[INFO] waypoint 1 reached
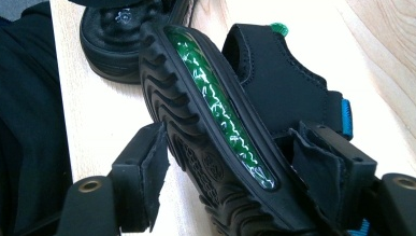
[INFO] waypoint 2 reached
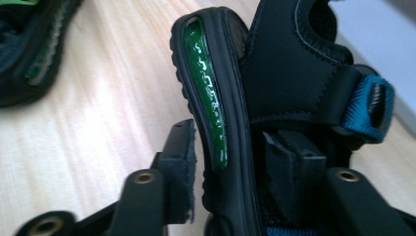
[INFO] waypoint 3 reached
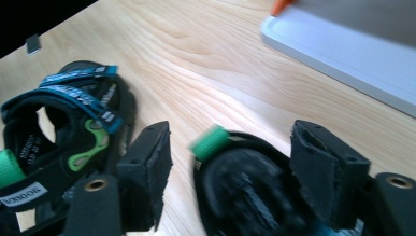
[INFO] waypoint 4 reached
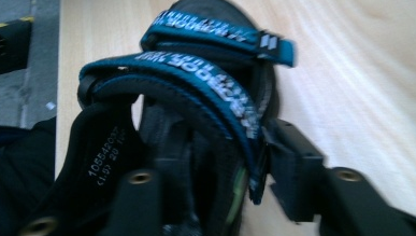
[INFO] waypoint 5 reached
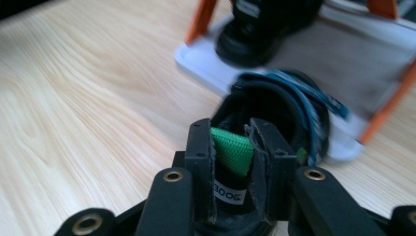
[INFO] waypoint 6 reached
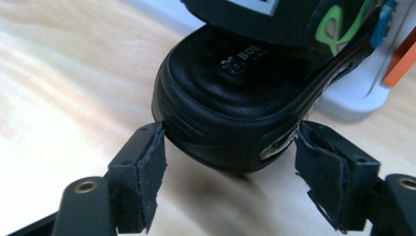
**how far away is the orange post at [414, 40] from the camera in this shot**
Approx. 13.8 centimetres.

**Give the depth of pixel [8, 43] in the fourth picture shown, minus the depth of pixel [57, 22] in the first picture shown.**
96.8 centimetres.

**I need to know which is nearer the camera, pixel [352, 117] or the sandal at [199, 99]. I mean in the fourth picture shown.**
The sandal at [199, 99].

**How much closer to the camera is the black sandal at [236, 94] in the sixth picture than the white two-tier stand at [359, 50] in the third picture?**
14.2 centimetres.

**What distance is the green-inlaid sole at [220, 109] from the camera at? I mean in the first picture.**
Approx. 7.9 centimetres.

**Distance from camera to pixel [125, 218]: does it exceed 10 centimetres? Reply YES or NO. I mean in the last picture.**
NO.

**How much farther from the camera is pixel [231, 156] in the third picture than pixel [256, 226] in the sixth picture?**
4.2 centimetres.

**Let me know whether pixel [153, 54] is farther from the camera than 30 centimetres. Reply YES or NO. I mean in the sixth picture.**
NO.

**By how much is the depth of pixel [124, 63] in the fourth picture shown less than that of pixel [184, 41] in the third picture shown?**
22.8 centimetres.

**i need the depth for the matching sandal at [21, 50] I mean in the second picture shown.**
Approx. 15.8 centimetres.

